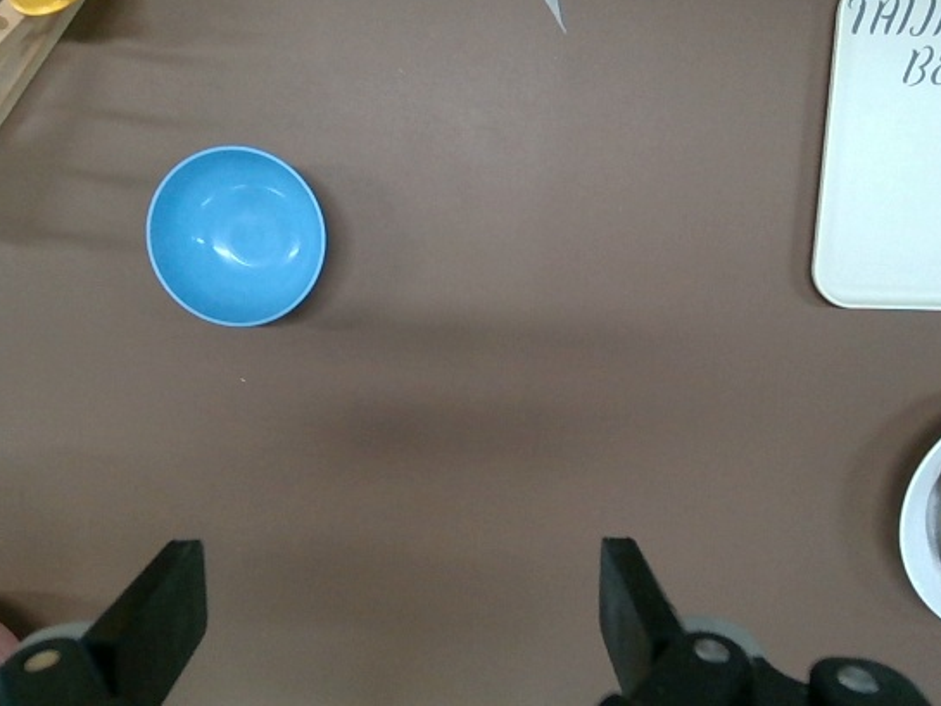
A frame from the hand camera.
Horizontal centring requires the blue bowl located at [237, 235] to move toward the right.
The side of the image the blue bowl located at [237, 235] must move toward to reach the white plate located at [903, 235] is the right.
